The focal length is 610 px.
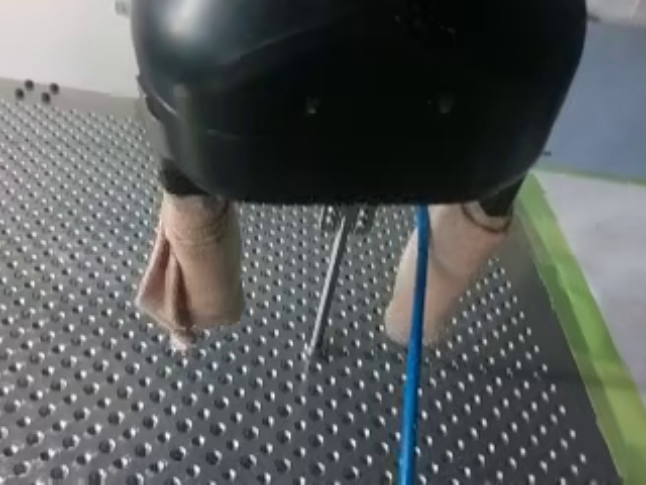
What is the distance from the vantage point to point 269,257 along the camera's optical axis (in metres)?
0.515

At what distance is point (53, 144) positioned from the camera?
604 mm

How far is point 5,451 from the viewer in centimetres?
33.1

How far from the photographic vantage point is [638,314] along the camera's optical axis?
559mm

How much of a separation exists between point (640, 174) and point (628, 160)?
3.2cm

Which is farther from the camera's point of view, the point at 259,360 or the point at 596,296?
the point at 596,296

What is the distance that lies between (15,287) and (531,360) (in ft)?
1.263

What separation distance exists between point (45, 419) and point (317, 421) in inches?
6.44

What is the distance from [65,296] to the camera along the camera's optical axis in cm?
43.3

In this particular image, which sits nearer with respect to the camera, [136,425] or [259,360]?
[136,425]

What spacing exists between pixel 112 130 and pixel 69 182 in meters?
0.117

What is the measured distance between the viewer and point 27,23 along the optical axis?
41.52 inches

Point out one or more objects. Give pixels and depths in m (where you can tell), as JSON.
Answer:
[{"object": "thin post", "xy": [328, 292], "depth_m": 0.402}, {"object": "blue cable", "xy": [416, 334]}]

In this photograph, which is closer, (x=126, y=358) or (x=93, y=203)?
(x=126, y=358)

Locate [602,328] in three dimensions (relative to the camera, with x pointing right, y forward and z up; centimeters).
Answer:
(23.2, 52.4, -7.2)

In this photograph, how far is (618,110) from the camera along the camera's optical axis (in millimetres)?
959

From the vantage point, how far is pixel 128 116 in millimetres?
682

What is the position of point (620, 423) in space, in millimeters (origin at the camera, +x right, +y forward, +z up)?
(206, 436, -126)
